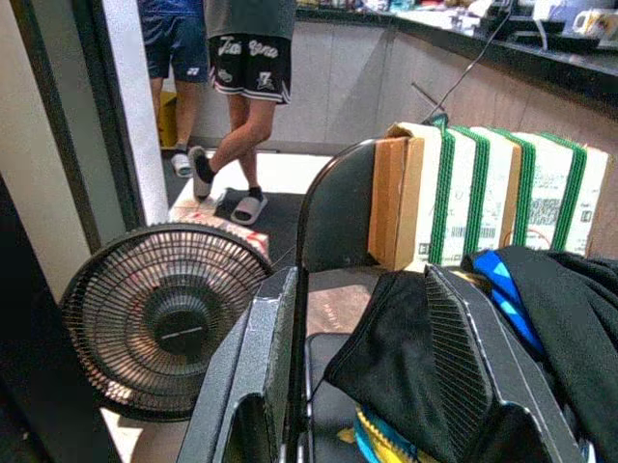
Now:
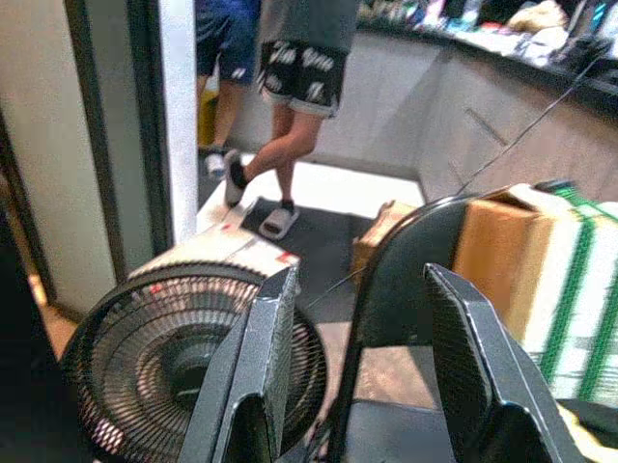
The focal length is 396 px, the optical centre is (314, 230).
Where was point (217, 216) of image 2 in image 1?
[189, 209]
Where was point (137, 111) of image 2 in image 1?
[96, 110]
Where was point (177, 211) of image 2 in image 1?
[146, 204]
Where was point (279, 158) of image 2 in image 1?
[240, 147]
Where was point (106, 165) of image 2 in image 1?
[72, 161]
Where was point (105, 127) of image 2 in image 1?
[67, 126]
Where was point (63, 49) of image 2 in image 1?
[17, 56]
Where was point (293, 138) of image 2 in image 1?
[250, 126]
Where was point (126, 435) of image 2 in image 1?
[117, 377]
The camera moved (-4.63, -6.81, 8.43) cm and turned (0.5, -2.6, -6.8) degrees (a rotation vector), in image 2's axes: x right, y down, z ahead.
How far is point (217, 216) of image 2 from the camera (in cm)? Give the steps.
Same point in image 1: (189, 209)
Lens distortion: small
Corrected for the turn = (189, 209) rotated by (-0.5, 2.6, 6.8) degrees = (212, 199)
Parallax in y = 199 - 216 = -17 px
Pixels from centre = 199 - 230 = -31 px
Depth = (focal length * move down - pixels from centre * move ahead) / parallax = (396 * (-6.81) - (-31) * 8.43) / (-17) = (-2696.76 - (-261.33)) / (-17) = -2435.43 / (-17) = 143.3 cm
